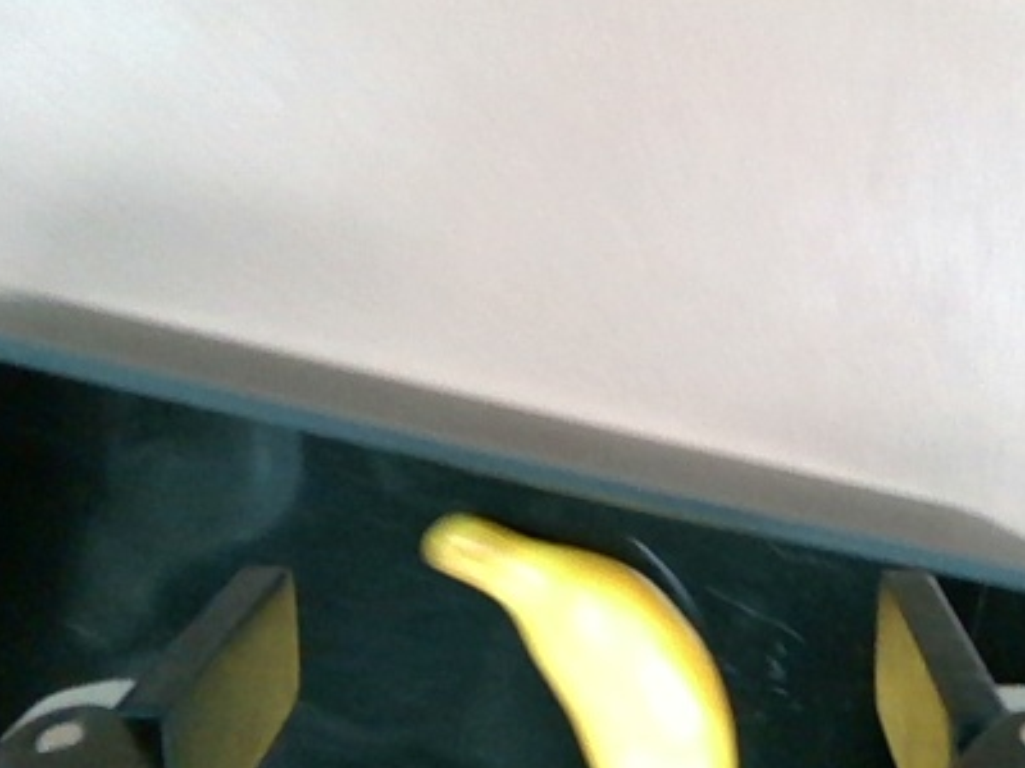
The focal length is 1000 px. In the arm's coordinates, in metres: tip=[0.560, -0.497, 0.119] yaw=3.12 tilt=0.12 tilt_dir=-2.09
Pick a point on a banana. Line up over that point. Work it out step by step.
Banana: pixel (626, 687)
Spot straight below the gripper: (590, 475)
Offset right in the image ~ 0.009 m
Offset up in the image ~ -0.049 m
Image right, in the arm's axes = (cos(yaw), sin(yaw)) = (cos(3.12), sin(3.12)) = (-1.000, 0.022)
Image up, in the arm's axes = (-sin(yaw), cos(yaw)) = (-0.022, -1.000)
Move = offset right * image right + offset up * image up = 0.009 * (-1.000, 0.022) + (-0.049) * (-0.022, -1.000) = (-0.008, 0.049) m
Goal = tip + move = (0.560, -0.497) + (-0.008, 0.049) = (0.552, -0.448) m
Length of the move = sqrt((-0.008)**2 + 0.049**2) = 0.050 m
Lined up before moving (within 0.02 m)? 0.050 >= 0.02, so no
